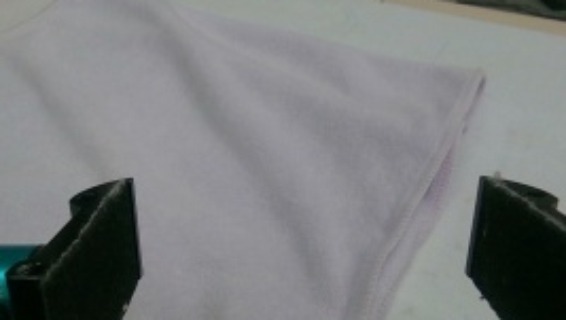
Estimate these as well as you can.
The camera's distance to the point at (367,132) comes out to 26.6 centimeters.
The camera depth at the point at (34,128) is 27.7 centimeters.
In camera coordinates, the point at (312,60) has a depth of 33.4 centimeters.
